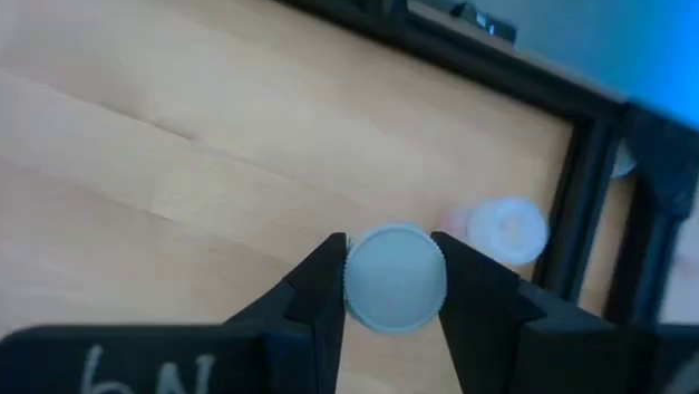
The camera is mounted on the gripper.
Of the spot at x=75, y=315 and the pinkish bottle at pixel x=507, y=230, which one is farther from the camera?
Of the pair the pinkish bottle at pixel x=507, y=230 and the spot at x=75, y=315, the one farther out is the spot at x=75, y=315.

Tell me if the spot at x=148, y=173 is farther away than the spot at x=295, y=277.
yes

Report the depth value at the spot at x=44, y=212. (Unit: cm)
The depth of the spot at x=44, y=212 is 19.2 cm.

